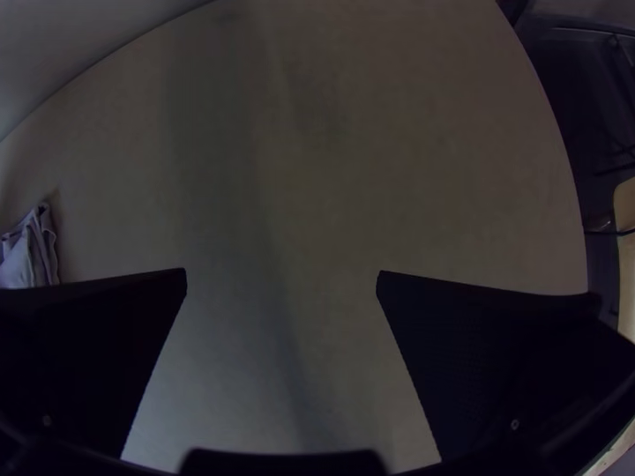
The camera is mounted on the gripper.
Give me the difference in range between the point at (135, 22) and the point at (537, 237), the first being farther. Just about 35 mm.
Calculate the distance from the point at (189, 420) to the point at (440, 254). I'd say 314 mm.
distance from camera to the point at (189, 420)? It's about 278 mm away.
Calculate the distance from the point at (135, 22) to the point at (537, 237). It's about 523 mm.
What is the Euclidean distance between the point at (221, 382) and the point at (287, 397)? Roughly 67 mm in a straight line.
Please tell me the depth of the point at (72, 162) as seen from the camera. 294 mm, roughly.
